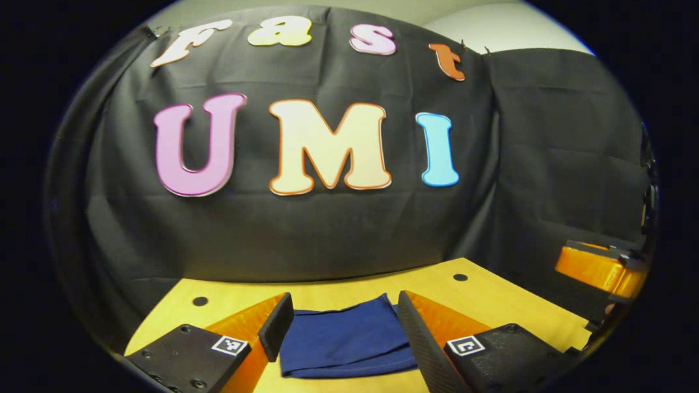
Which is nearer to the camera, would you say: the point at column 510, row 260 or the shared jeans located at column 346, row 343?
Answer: The shared jeans located at column 346, row 343 is nearer.
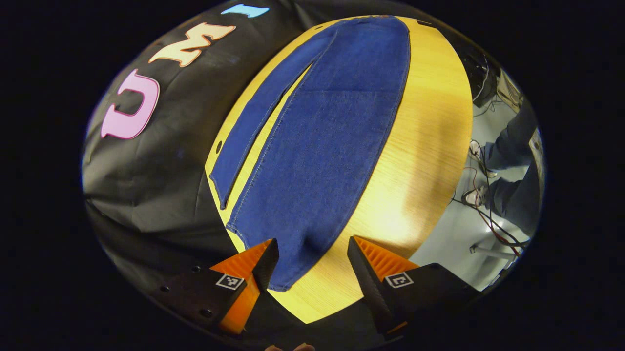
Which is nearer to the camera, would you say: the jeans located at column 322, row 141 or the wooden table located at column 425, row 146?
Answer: The wooden table is nearer.
